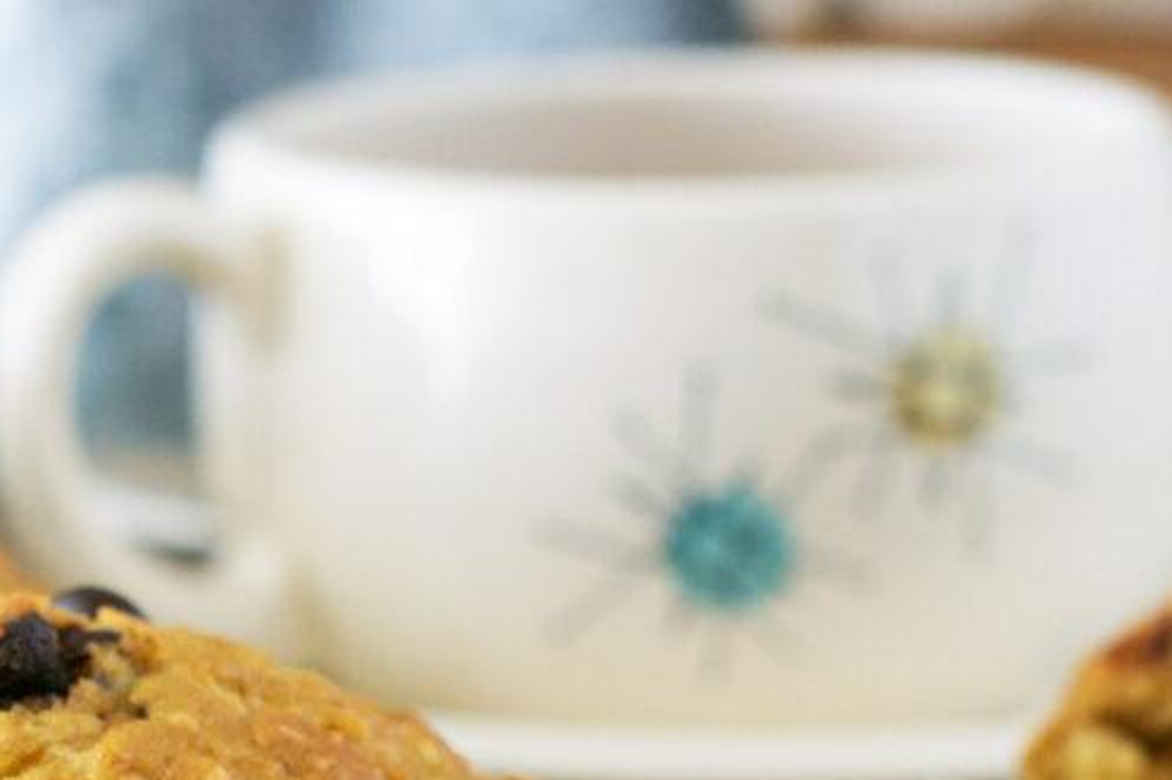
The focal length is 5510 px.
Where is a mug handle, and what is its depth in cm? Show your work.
Pixel: (51, 417)
Opposite edges: (84, 189), (153, 617)
Apparent size = sqrt((153 - 84)^2 + (617 - 189)^2) = 434 px
True size: about 3.9 cm
Depth = focal length * true size / apparent size = 5510 * 3.9 / 434 = 49.5 cm
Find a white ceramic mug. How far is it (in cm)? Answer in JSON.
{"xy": [654, 386], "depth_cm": 47.9}
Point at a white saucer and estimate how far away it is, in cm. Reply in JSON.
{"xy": [868, 755], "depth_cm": 46.0}
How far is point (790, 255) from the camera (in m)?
0.475
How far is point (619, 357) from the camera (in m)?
0.479
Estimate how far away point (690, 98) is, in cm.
52.3
